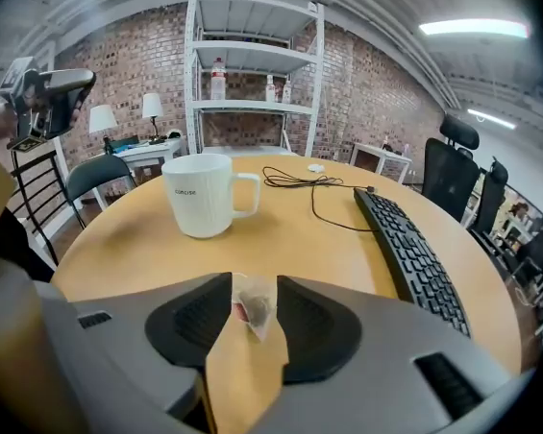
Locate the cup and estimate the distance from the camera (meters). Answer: (202, 197), 0.14 meters
